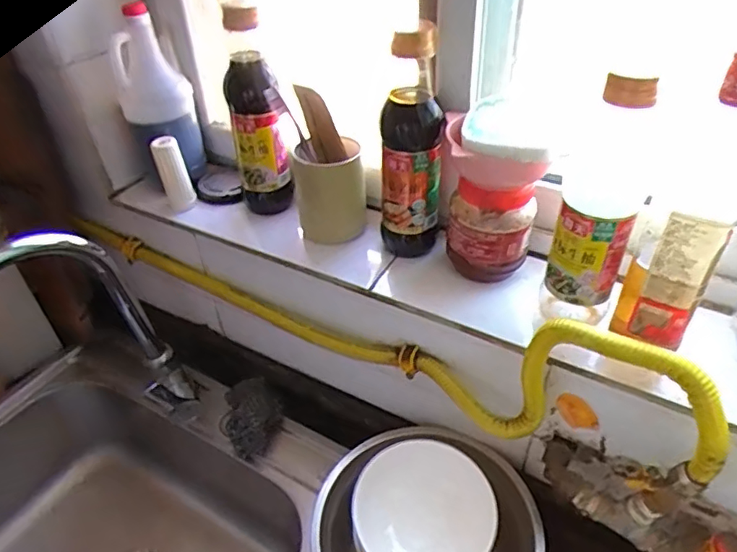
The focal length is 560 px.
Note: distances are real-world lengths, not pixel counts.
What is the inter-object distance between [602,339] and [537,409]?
0.125m

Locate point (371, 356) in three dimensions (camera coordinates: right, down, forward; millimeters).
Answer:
(4, 90, 623)

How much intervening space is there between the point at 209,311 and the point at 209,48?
34.7cm

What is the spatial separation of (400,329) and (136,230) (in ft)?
1.318

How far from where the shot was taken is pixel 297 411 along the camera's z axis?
0.761 m

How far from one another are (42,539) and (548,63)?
3.074 ft

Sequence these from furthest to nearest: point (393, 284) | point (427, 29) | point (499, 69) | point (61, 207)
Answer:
point (61, 207) > point (393, 284) > point (499, 69) > point (427, 29)

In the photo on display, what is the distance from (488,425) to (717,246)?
10.15 inches

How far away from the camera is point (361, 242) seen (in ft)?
2.175

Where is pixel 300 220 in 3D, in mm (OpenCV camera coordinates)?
(-86, -71, 703)

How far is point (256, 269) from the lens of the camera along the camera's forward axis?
673mm

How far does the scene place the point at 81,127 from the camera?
76.4 cm

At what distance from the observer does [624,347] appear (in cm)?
41.1

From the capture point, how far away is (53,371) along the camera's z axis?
0.858m

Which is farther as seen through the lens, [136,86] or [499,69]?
[136,86]

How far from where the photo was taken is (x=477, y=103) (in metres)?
0.534

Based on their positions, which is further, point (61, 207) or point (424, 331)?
point (61, 207)

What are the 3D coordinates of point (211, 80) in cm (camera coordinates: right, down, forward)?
(-20.1, -25.0, 71.2)

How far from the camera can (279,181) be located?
676 millimetres

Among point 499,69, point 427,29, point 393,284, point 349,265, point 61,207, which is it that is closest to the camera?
point 427,29

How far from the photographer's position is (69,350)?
0.867 meters

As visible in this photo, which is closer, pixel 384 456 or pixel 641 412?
pixel 641 412

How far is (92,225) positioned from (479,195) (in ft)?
1.866
